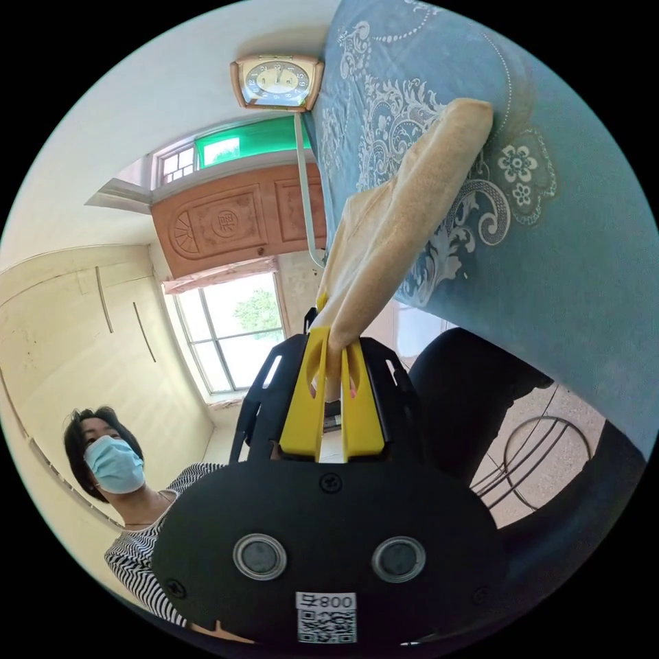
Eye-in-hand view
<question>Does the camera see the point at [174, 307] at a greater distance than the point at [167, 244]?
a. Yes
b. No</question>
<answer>a.</answer>
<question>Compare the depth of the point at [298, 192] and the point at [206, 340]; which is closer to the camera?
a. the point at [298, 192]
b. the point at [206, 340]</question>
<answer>a.</answer>
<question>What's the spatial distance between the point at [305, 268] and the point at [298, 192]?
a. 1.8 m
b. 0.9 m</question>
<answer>a.</answer>
